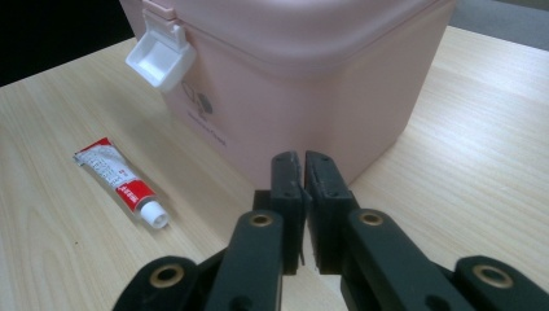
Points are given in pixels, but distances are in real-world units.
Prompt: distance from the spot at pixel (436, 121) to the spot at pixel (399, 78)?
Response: Straight line: 12.3 cm.

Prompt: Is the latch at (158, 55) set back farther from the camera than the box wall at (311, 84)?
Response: Yep.

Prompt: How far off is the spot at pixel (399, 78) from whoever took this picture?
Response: The camera is 17.3 cm from the spot at pixel (399, 78).

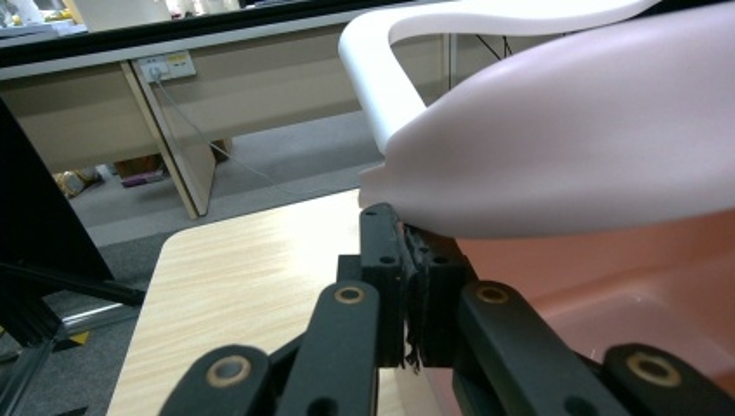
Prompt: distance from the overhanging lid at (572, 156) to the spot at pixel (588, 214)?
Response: Straight line: 1.1 cm.

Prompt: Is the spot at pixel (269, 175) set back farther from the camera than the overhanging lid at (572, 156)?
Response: Yep.

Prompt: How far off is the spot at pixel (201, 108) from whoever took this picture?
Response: The camera is 142.4 cm from the spot at pixel (201, 108).

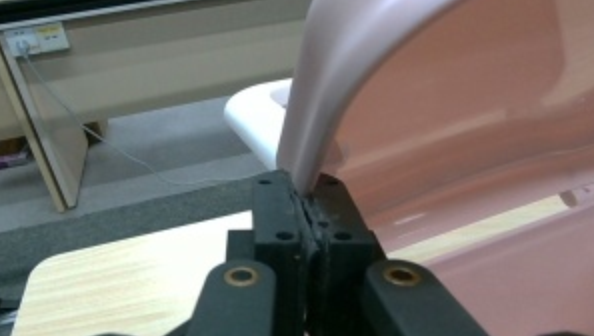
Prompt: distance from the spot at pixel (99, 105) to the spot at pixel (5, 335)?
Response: Straight line: 76.0 cm.

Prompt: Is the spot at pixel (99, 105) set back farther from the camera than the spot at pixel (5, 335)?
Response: Yep.

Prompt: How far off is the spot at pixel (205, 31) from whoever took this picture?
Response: The camera is 141.5 cm from the spot at pixel (205, 31).

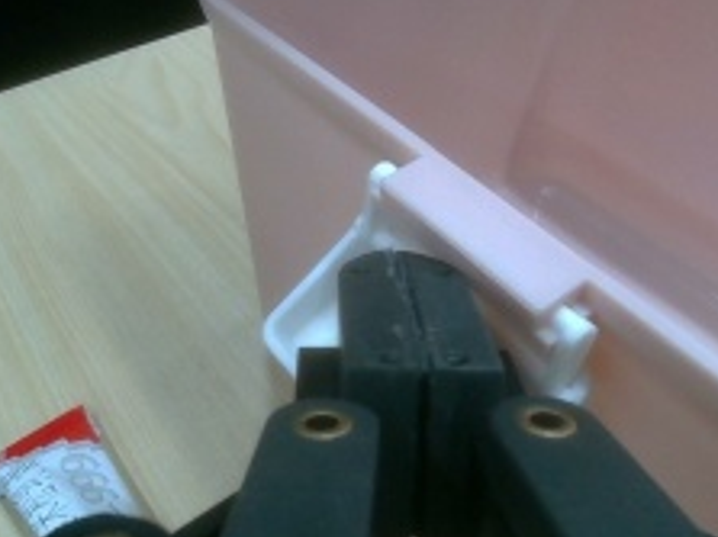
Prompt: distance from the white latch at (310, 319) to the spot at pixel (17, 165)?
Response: Straight line: 26.0 cm.

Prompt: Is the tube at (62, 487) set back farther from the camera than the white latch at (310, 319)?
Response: Yep.

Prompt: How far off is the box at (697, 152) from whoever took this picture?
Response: The camera is 24.4 cm from the box at (697, 152).

